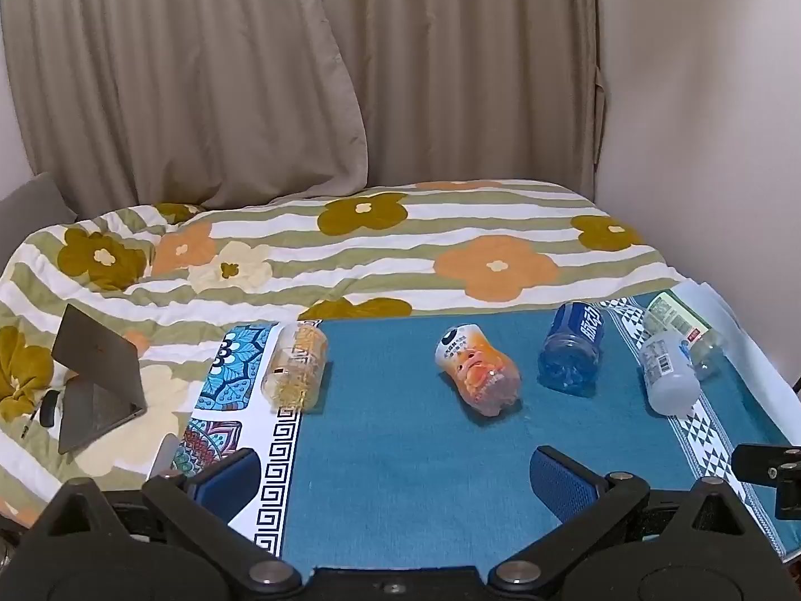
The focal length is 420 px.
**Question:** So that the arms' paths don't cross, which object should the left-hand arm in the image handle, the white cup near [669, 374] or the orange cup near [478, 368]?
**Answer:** the orange cup

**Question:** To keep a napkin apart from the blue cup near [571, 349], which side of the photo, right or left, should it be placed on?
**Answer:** left

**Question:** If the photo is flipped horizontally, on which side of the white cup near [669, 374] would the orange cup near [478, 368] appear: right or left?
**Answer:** right

